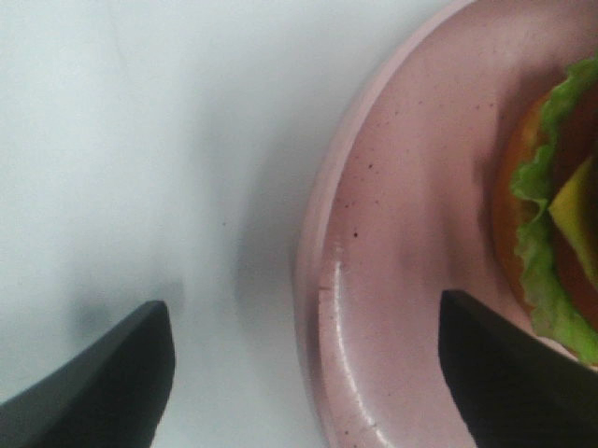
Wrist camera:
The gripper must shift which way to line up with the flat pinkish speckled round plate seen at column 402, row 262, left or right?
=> right
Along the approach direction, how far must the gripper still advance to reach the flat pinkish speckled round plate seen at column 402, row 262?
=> 4.4 cm
